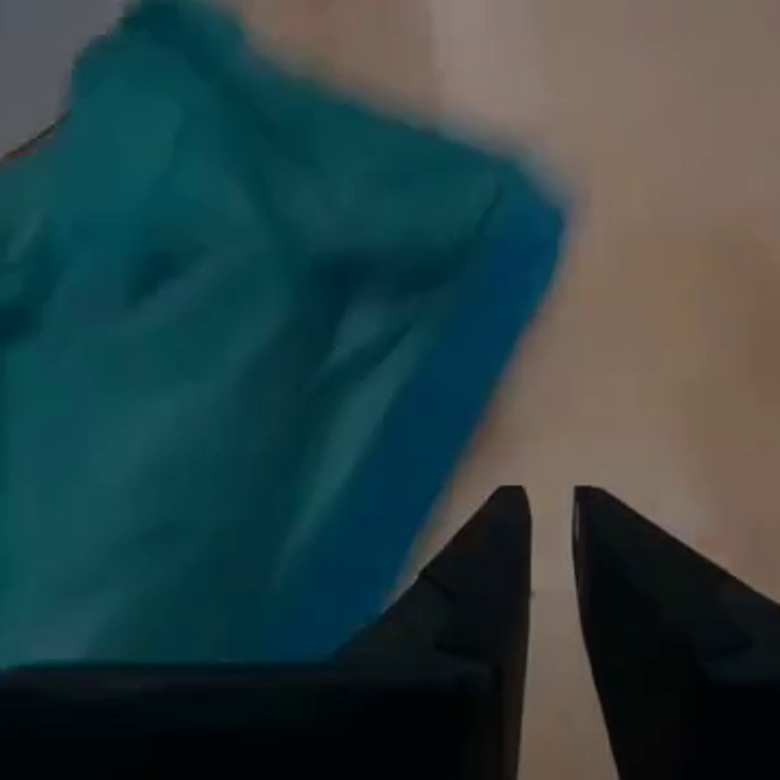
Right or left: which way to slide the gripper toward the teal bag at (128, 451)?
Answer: left
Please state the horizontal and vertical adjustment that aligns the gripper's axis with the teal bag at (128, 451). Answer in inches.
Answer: 4.4 to the left / 1.1 down
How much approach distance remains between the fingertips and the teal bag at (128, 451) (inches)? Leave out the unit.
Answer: 3.3
